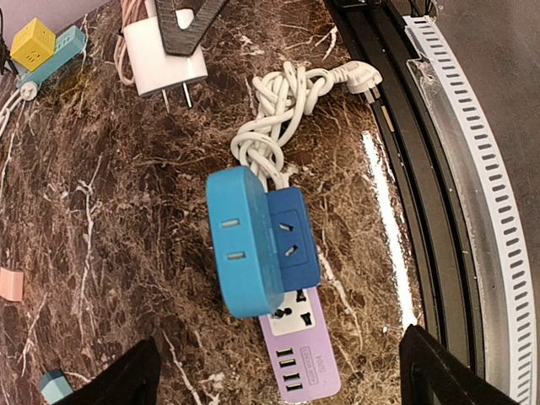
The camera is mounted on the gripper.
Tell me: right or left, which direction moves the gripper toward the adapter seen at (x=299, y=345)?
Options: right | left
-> right
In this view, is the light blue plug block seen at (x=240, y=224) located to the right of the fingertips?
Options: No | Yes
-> No
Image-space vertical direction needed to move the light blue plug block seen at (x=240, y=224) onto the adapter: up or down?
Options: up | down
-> down
